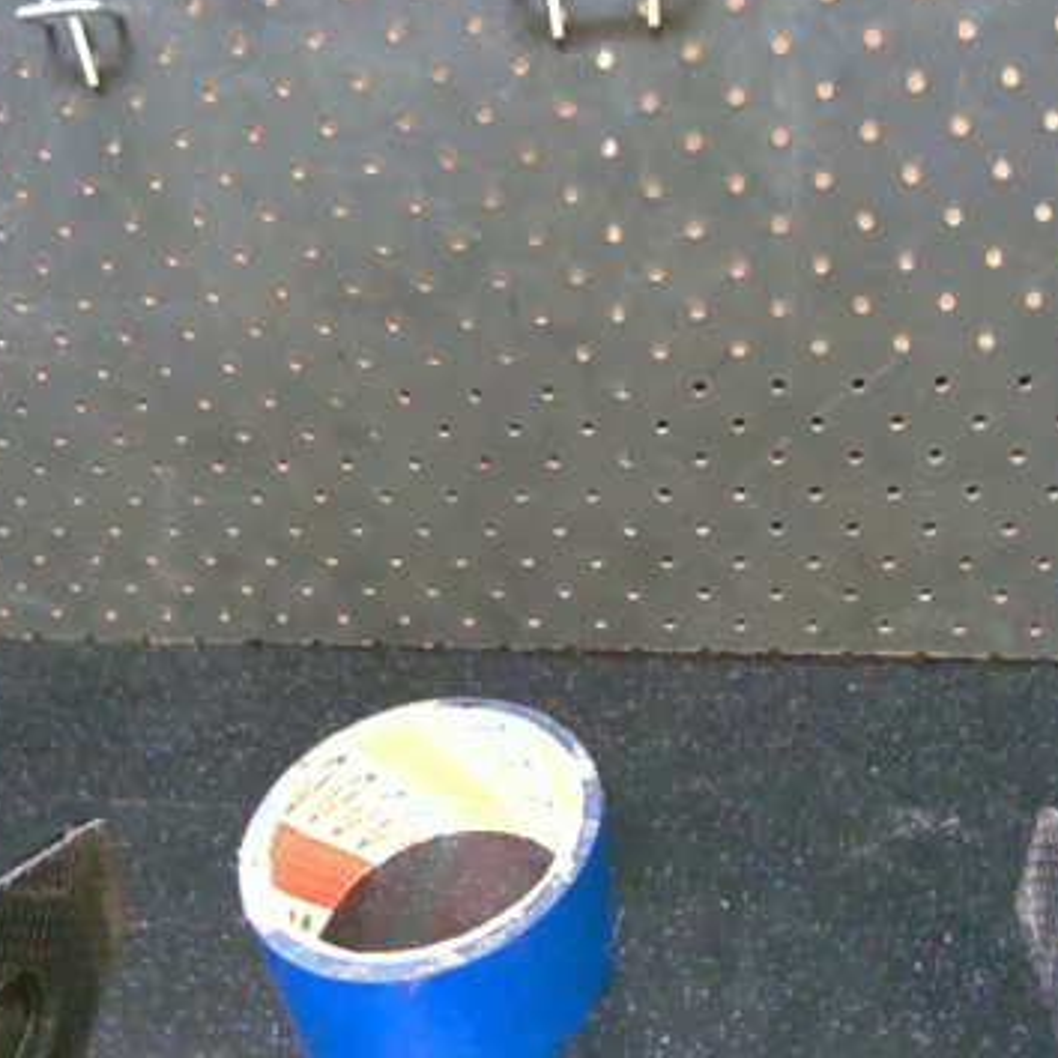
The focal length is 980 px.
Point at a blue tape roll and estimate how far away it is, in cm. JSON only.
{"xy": [488, 996], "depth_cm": 21.5}
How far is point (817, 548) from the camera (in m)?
0.342
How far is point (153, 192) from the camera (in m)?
0.325
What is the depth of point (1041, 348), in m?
0.301
